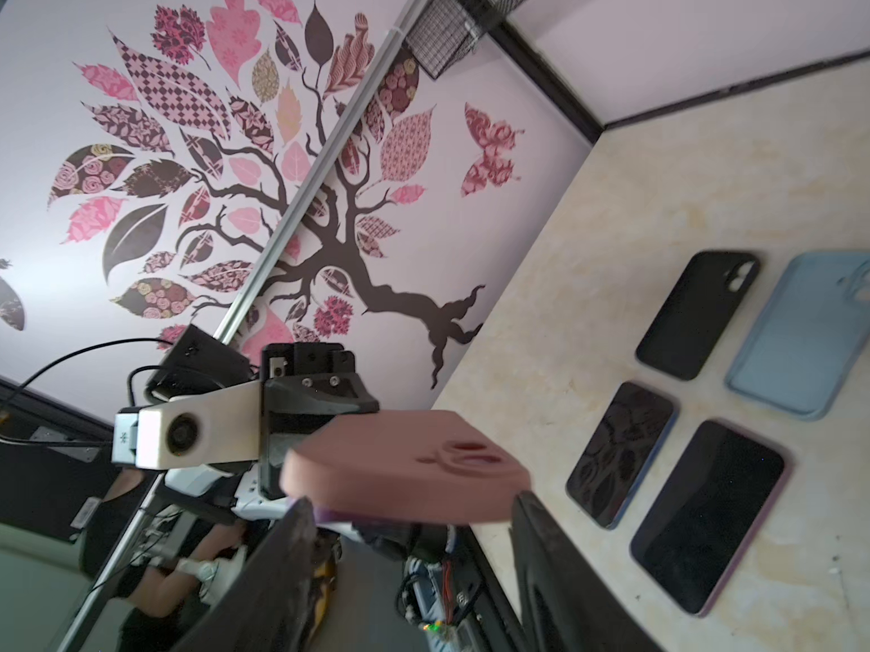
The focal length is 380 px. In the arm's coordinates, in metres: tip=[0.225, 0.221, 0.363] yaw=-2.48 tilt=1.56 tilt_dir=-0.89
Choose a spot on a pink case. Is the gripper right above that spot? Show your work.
Pink case: at (396, 465)
Spot straight below the gripper: (423, 521)
Offset right in the picture ≈ -0.003 m
Offset up in the picture ≈ 0.015 m
Picture right, in the arm's axes = (cos(yaw), sin(yaw)) = (cos(-2.48), sin(-2.48)) = (-0.789, -0.614)
Picture up, in the arm's axes = (-sin(yaw), cos(yaw)) = (0.614, -0.789)
Move = offset right × picture right + offset up × picture up = -0.003 × (-0.789, -0.614) + 0.015 × (0.614, -0.789) = (0.012, -0.010) m
Goal = tip + move = (0.225, 0.221) + (0.012, -0.010) = (0.237, 0.211) m
Distance to move = √(0.012² + (-0.010)²) = 0.016 m
Lined up (within 0.02 m)? 0.016 < 0.02, so yes
